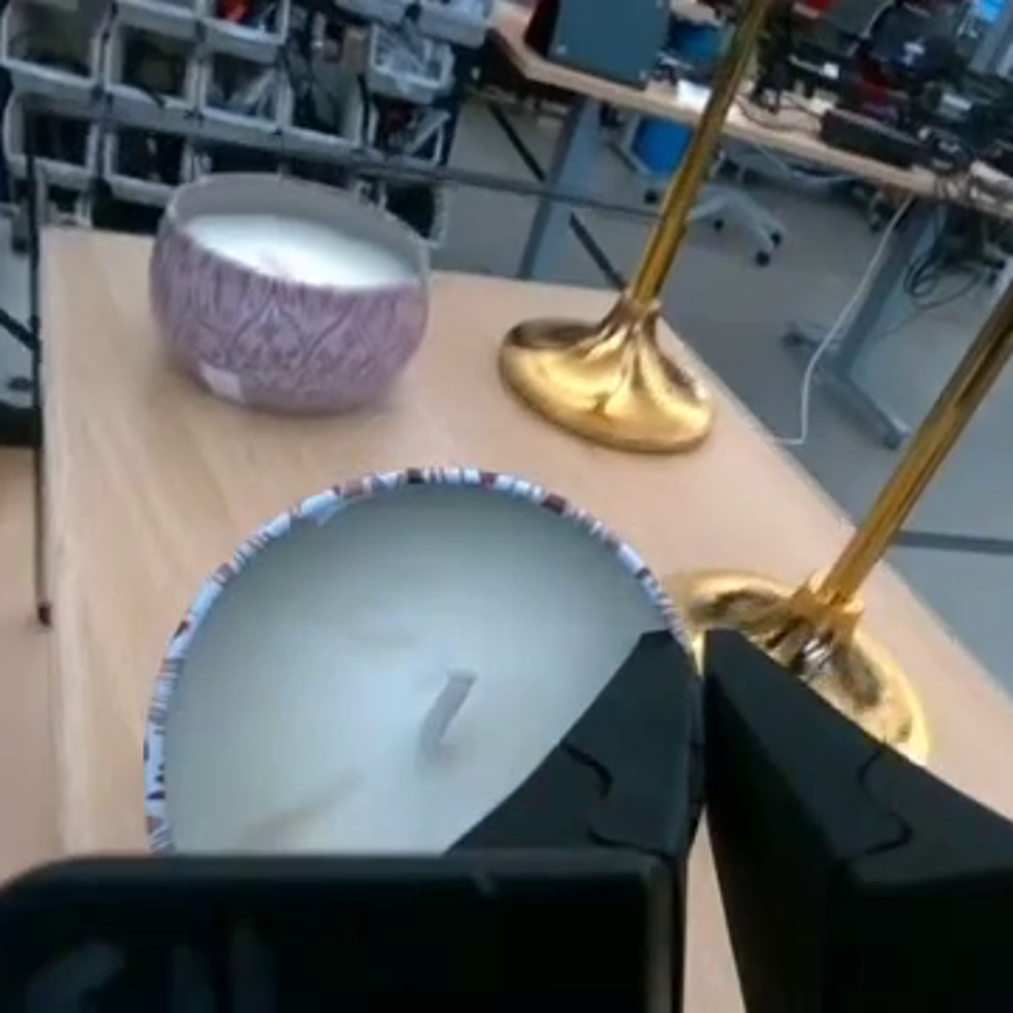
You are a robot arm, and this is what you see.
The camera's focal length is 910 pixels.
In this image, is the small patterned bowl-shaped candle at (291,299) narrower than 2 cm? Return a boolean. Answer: False
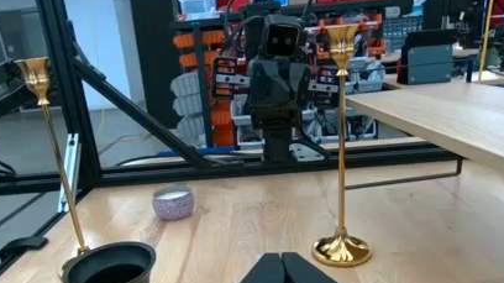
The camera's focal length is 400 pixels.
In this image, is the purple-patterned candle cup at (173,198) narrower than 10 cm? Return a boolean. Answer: True
